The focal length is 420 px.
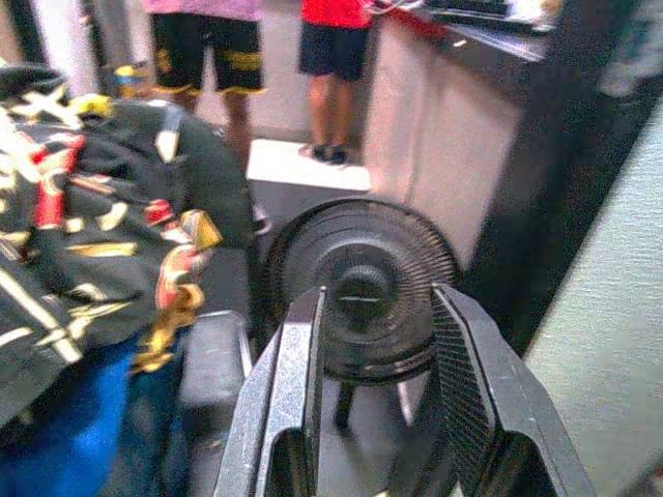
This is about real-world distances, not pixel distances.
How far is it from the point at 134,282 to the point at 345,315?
49.2 centimetres

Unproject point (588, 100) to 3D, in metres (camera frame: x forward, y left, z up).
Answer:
(0.336, -0.207, 0.114)

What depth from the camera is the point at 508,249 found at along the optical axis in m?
0.451

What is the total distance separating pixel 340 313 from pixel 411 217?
196 mm

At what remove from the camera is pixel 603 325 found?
39.4cm

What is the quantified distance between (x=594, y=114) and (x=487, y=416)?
0.345m

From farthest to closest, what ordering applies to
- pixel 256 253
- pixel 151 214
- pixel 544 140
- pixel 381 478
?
pixel 381 478 → pixel 256 253 → pixel 544 140 → pixel 151 214

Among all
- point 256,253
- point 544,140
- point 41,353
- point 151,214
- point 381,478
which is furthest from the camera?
point 381,478

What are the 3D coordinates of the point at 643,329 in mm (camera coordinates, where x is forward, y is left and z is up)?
(395, -295, -80)

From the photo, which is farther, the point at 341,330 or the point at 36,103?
the point at 341,330

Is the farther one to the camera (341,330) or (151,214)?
(341,330)

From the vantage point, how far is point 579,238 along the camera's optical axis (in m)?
0.364

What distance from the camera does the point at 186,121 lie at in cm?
52.8

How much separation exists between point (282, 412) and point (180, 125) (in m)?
0.514

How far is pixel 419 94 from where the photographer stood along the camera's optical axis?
45.82 inches

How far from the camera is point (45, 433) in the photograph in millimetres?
217

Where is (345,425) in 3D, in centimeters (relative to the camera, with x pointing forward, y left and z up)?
(96.8, -3.6, -41.4)

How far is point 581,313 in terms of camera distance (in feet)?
1.272

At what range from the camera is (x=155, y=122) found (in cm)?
51.6

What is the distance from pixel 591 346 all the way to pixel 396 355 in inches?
13.48

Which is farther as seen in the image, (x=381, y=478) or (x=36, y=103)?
(x=381, y=478)

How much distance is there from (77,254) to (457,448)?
0.219 meters

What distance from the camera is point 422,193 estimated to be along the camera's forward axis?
1.051 metres
